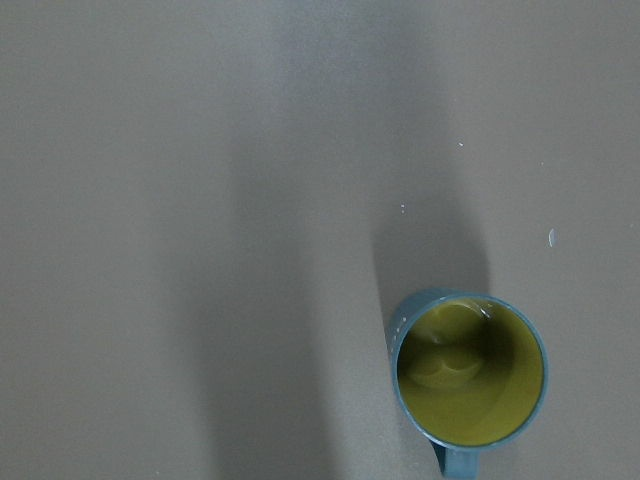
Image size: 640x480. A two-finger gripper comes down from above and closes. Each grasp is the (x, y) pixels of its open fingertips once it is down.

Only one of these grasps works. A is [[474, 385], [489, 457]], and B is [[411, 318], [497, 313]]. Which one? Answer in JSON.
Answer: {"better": "A", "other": "too_narrow"}

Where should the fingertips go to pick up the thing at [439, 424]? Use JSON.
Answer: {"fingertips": [[380, 319], [530, 312]]}

